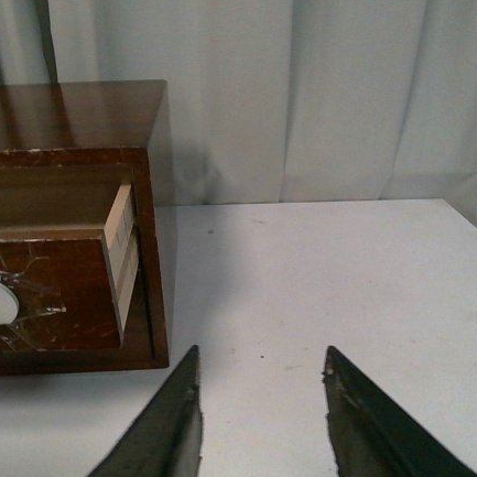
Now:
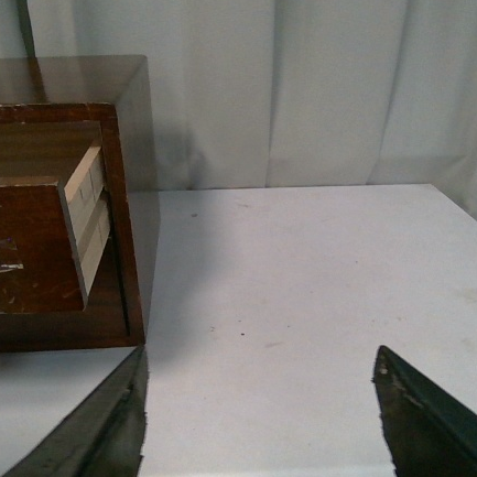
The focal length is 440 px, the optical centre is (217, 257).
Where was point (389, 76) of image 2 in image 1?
[403, 96]
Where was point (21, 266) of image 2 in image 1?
[64, 309]
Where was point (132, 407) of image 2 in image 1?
on the gripper
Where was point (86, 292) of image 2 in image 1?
[122, 329]
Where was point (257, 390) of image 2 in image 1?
[278, 414]
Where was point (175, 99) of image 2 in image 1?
[193, 119]
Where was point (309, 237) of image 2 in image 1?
[323, 255]
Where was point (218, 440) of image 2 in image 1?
[243, 463]
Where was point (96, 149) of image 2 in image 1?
[127, 187]
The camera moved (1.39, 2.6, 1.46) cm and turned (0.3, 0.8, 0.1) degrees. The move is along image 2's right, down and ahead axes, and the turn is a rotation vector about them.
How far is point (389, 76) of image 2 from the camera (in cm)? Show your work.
In image 1: (403, 96)
Lens distortion: small
Corrected for the turn = (403, 96) rotated by (-0.3, -0.8, -0.1) degrees = (395, 99)
Parallax in y = 99 - 76 = 23 px
Pixels from centre = 99 - 257 = -158 px
Depth = (focal length × move down - pixels from centre × move ahead) / parallax = (440 × 2.6 - (-158) × 1.46) / 23 = (1144 - (-230.68)) / 23 = 1374.68 / 23 = 59.8 cm
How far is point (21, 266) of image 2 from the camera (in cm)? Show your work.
In image 1: (64, 309)
Lens distortion: small
Corrected for the turn = (64, 309) rotated by (-0.3, -0.8, -0.1) degrees = (57, 312)
Parallax in y = 312 - 266 = 46 px
Pixels from centre = 312 - 257 = 55 px
Depth = (focal length × move down - pixels from centre × move ahead) / parallax = (440 × 2.6 - 55 × 1.46) / 46 = (1144 - 80.3) / 46 = 1063.7 / 46 = 23.1 cm
